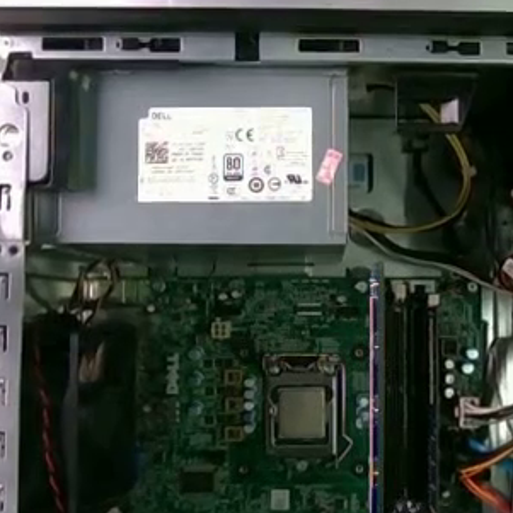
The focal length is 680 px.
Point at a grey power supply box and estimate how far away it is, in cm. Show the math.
Position in the image: (212, 155)
Edge pixels: (77, 154), (344, 158)
Span in the image = √((344 - 77)² + (158 - 154)²) = 267 px
True span ≈ 11.9 cm
Depth = focal length · true span / span in the image = 680 · 11.9 / 267 = 30.3 cm
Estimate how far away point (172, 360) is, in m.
0.438
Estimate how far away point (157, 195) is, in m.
0.301
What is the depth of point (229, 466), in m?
0.436
